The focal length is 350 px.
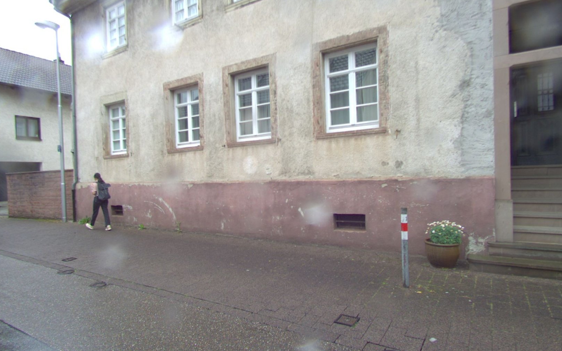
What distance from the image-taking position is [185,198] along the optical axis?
813 centimetres

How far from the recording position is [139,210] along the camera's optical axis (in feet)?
29.6

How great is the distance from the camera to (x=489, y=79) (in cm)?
512

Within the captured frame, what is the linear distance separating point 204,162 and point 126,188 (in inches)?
118

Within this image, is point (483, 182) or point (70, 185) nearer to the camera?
point (483, 182)

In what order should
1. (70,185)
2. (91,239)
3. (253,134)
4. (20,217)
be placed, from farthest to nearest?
1. (20,217)
2. (70,185)
3. (91,239)
4. (253,134)

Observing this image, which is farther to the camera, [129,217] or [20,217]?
[20,217]

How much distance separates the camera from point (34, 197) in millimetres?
11946

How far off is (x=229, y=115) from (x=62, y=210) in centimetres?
779

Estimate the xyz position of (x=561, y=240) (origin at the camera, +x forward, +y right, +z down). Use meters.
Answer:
(4.91, 3.75, 0.85)

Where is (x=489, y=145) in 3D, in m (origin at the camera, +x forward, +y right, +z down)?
(5.11, 2.94, -0.41)

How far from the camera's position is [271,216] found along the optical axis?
6.89m

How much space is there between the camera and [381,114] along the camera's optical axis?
19.3ft

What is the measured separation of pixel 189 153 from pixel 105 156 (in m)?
3.51

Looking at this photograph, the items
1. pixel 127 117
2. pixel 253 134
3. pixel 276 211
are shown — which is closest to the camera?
pixel 276 211

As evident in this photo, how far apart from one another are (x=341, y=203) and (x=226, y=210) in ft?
8.77

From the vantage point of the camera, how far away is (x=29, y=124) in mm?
19279

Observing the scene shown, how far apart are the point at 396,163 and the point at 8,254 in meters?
7.59

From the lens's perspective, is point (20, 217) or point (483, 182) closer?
point (483, 182)

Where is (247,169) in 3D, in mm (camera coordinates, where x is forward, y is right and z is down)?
(7260, -724, -116)

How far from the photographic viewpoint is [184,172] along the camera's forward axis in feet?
26.9

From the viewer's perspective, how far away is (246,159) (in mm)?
7277

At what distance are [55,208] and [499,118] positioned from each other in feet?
41.9
